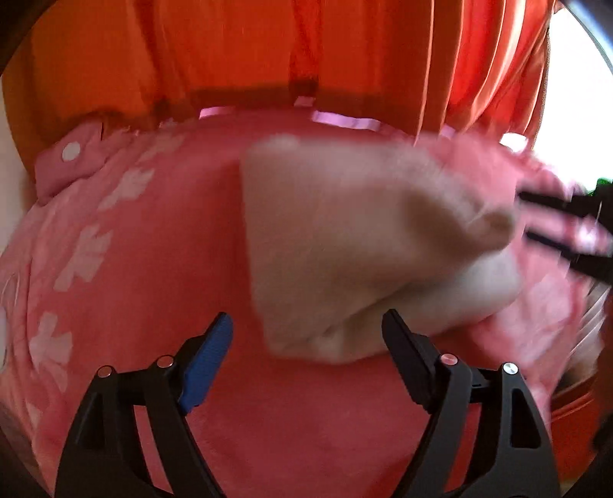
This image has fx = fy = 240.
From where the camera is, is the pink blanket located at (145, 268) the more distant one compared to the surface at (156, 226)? No
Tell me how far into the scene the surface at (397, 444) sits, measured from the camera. The depth is 4.9 inches.
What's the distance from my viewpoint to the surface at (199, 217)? It's 10.2 inches away.
